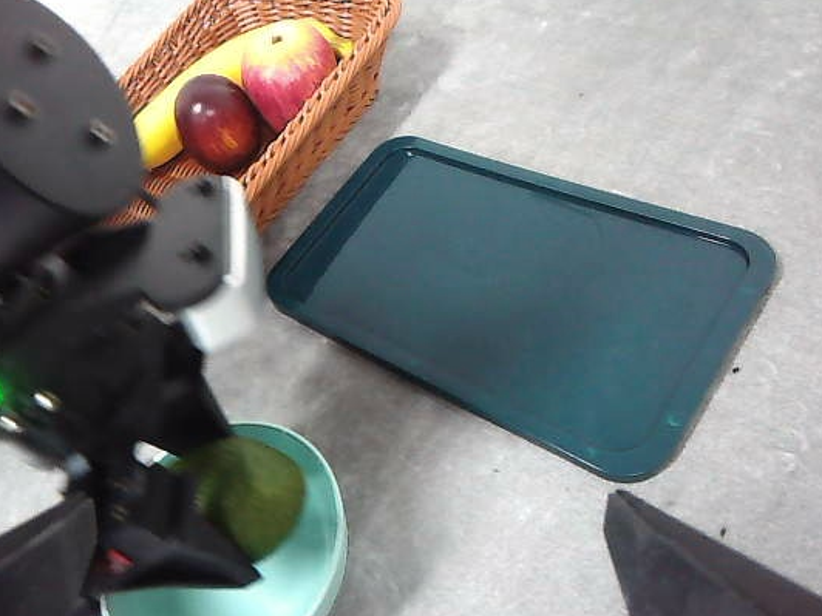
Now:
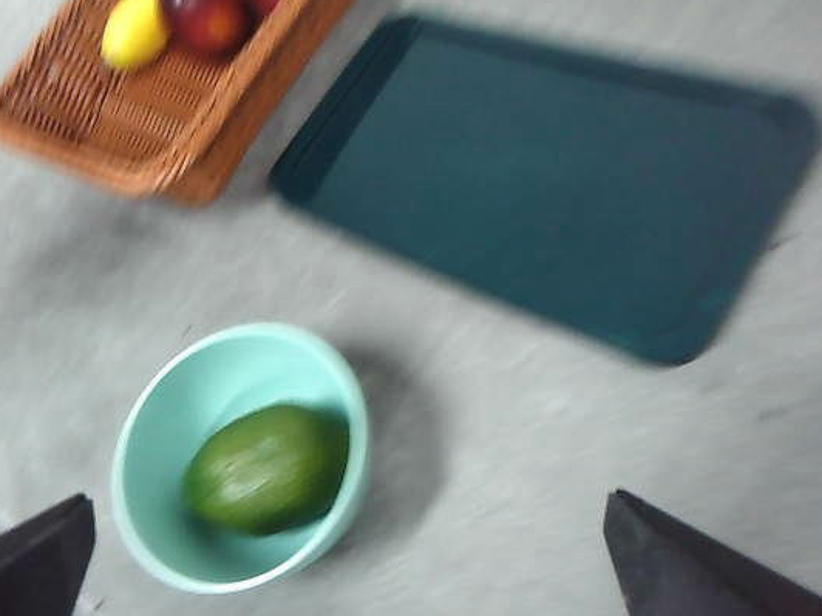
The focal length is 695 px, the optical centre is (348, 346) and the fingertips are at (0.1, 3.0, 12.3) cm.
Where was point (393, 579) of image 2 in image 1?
out of view
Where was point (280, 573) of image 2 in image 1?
out of view
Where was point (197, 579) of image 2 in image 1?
out of view
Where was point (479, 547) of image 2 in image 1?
out of view
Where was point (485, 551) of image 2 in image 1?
out of view
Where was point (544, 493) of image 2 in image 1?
[510, 600]
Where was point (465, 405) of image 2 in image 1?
[438, 510]
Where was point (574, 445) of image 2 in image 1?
[538, 554]
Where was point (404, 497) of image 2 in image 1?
[375, 599]
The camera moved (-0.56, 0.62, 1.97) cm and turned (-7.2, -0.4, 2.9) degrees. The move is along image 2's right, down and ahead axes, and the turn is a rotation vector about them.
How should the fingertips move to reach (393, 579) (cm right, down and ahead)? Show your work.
Same point in image 1: out of view, so can't triangulate
Depth by eye ≈ 31.4 cm
Right of the camera = (x - centre x) × depth / focal length = (393 - 348) × 31.4 / 695 = 2.0 cm
Down from the camera = (y - centre y) × depth / focal length = (579 - 346) × 31.4 / 695 = 10.5 cm
Offset = (right, down, depth) - fingertips = (2.0, 10.5, 31.4) - (0.1, 3.0, 12.3) = (1.9, 7.5, 19.1) cm
Would the fingertips close on that exact spot? no
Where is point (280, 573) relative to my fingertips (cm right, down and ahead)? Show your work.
Same point in image 1: out of view, so can't triangulate
Depth by eye ≈ 27.1 cm
Right of the camera = (x - centre x) × depth / focal length = (280 - 348) × 27.1 / 695 = -2.7 cm
Down from the camera = (y - centre y) × depth / focal length = (573 - 346) × 27.1 / 695 = 8.9 cm
Offset = (right, down, depth) - fingertips = (-2.7, 8.9, 27.1) - (0.1, 3.0, 12.3) = (-2.8, 5.9, 14.8) cm
Would the fingertips close on that exact spot? no
